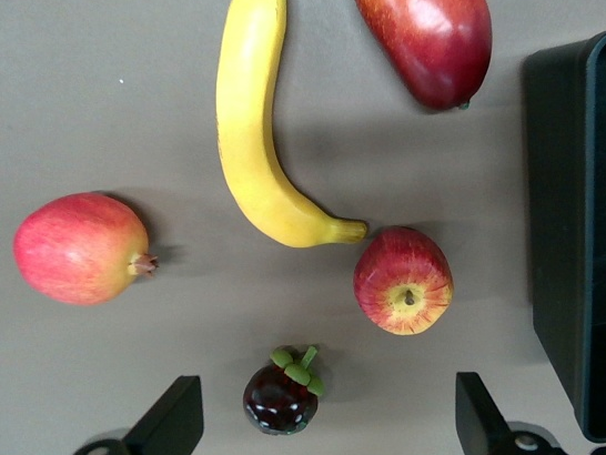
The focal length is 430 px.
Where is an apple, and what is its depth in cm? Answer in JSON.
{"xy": [403, 283], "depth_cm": 28.3}
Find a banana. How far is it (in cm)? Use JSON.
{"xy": [272, 204], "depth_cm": 29.3}
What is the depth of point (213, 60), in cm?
29.1
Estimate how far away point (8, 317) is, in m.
0.371
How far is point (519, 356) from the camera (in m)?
0.378
